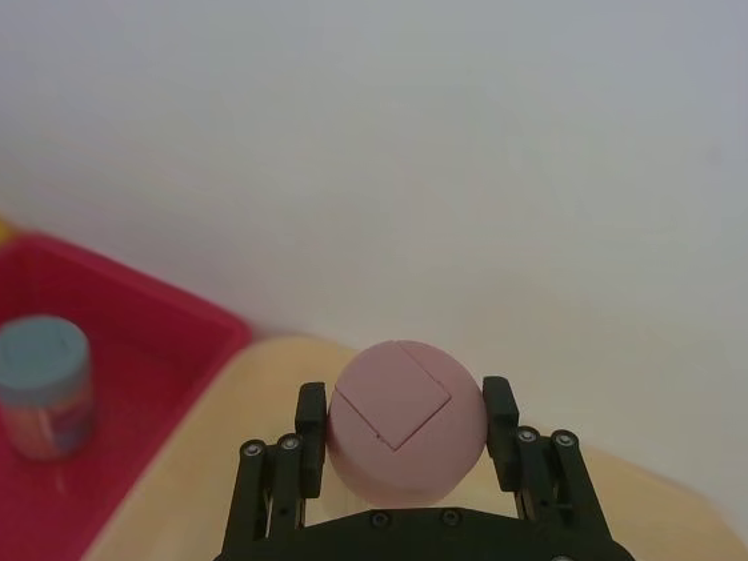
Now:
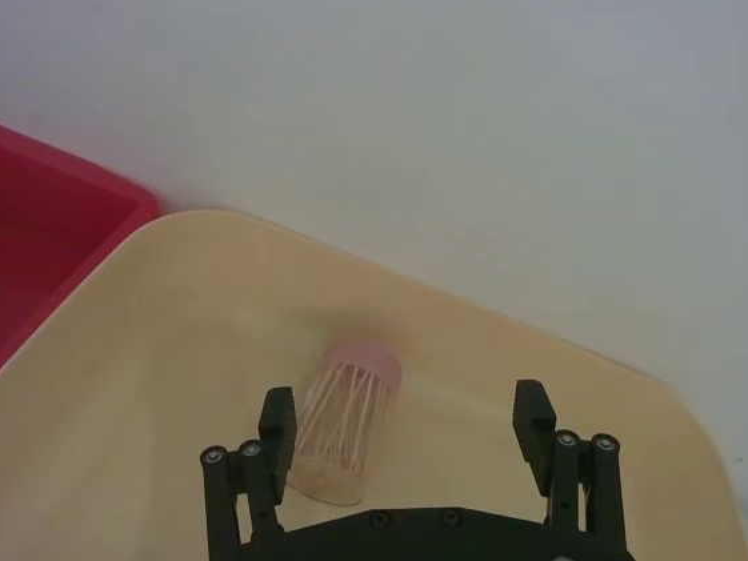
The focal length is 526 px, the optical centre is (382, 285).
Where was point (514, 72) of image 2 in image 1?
[549, 242]
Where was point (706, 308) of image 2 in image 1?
[727, 431]
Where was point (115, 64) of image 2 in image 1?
[219, 219]
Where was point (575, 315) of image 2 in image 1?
[608, 431]
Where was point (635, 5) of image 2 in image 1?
[645, 202]
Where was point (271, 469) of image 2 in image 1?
on the gripper
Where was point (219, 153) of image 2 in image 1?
[298, 288]
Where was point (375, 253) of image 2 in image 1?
hidden
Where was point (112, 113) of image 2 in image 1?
[211, 254]
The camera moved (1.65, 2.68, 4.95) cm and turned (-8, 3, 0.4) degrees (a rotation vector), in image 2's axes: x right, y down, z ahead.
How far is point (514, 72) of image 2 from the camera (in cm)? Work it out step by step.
In image 1: (549, 242)
Lens distortion: small
Without the rotation = (549, 242) rotated by (8, -3, -0.4) degrees = (522, 167)
Shift in y = 167 - 72 = 95 px
Pixels from centre = 167 - 285 = -118 px
Depth = (focal length * move down - pixels from centre * move ahead) / shift = (526 * 2.68 - (-118) * 4.95) / 95 = (1409.68 - (-584.1)) / 95 = 1993.78 / 95 = 21.0 cm
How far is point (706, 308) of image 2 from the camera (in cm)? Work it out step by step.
In image 1: (727, 431)
Lens distortion: small
Without the rotation = (727, 431) rotated by (8, -3, -0.4) degrees = (681, 349)
Shift in y = 349 - 308 = 41 px
Pixels from centre = 349 - 285 = 64 px
Depth = (focal length * move down - pixels from centre * move ahead) / shift = (526 * 2.68 - 64 * 4.95) / 41 = (1409.68 - 316.8) / 41 = 1092.88 / 41 = 26.7 cm
